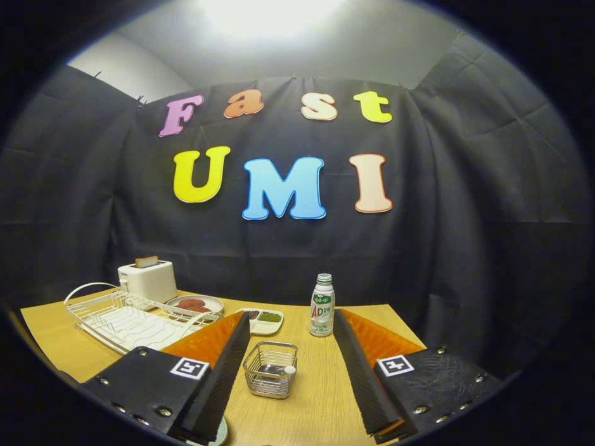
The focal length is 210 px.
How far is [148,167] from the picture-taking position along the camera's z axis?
34.33 inches

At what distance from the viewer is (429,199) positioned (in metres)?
0.78

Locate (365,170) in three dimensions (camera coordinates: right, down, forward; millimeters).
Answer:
(293, -262, 844)

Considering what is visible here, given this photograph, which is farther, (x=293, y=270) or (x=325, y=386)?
(x=293, y=270)

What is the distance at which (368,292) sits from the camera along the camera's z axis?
0.81m

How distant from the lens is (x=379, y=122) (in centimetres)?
86.1

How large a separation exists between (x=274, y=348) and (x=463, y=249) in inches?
30.24

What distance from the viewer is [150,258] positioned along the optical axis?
0.61 meters

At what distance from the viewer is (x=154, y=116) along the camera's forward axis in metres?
0.88

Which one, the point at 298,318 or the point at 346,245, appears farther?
the point at 346,245

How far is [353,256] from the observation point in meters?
0.82

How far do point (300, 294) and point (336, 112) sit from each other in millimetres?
992

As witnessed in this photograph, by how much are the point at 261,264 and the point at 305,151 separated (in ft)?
1.94

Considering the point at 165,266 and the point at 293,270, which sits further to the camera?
the point at 293,270

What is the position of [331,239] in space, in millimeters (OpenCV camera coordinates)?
(140, 75, 837)

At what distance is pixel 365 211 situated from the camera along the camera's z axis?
0.83 metres

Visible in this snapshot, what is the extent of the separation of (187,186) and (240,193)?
28.2cm
